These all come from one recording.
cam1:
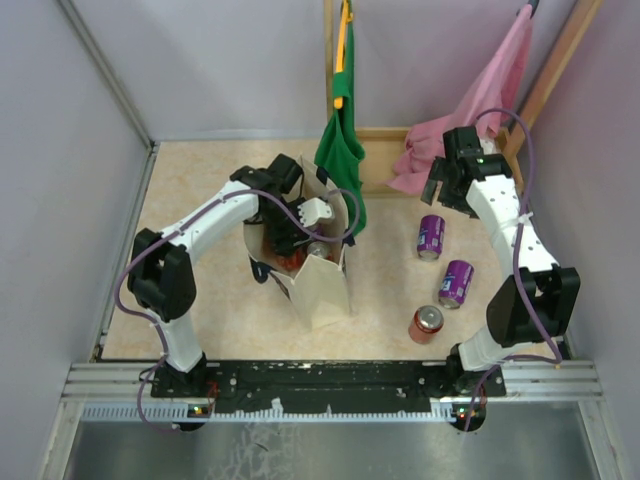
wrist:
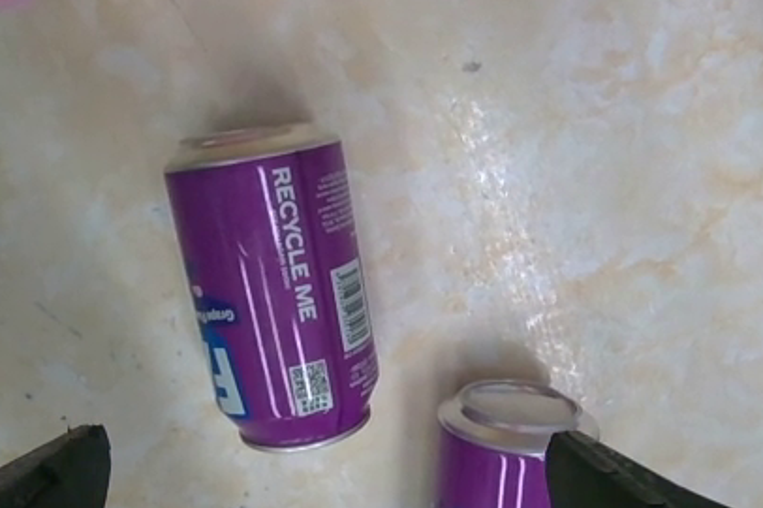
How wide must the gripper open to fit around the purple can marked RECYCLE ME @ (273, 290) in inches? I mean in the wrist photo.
2.4 inches.
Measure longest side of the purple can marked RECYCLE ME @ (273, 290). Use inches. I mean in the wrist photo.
4.5 inches.
